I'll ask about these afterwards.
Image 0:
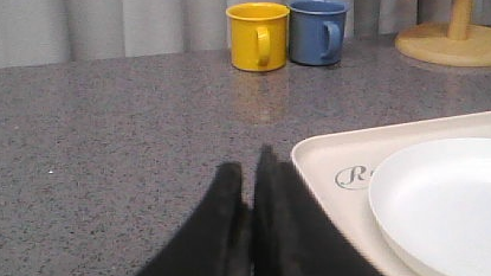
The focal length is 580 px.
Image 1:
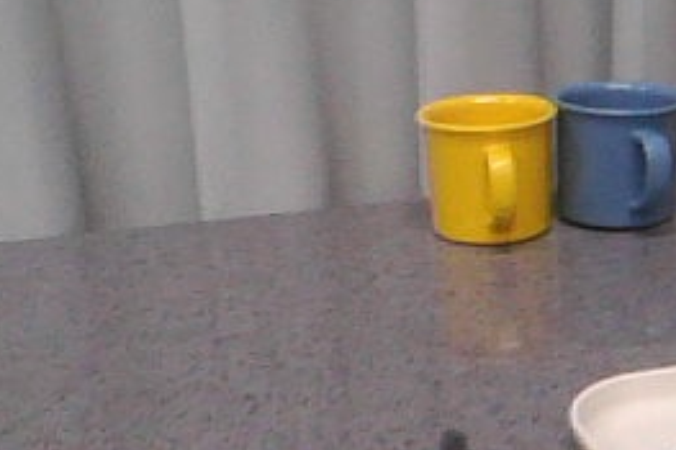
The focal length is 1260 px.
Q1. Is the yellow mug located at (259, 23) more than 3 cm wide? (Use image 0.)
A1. yes

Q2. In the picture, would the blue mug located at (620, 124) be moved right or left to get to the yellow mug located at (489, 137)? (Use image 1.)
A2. left

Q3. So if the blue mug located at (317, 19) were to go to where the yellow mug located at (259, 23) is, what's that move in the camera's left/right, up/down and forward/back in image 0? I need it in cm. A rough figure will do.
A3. left: 7 cm, then down: 1 cm, then back: 2 cm

